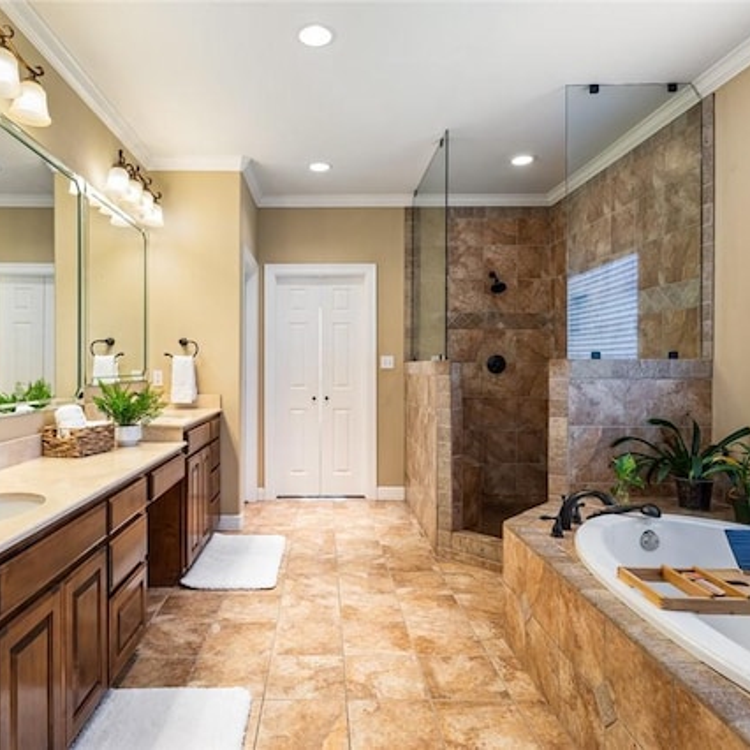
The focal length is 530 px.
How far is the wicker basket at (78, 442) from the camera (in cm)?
231.1
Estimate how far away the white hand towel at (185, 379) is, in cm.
361.1
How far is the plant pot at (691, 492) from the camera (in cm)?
246.5
